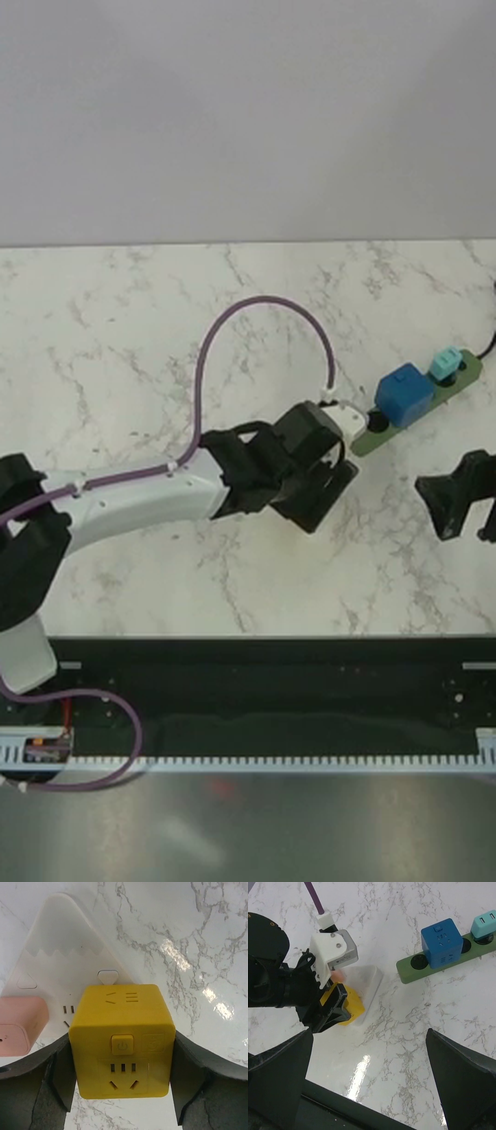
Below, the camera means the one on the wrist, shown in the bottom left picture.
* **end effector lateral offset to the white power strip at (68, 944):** left by 4 cm
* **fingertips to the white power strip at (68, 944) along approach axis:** 5 cm
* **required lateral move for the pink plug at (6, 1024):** left
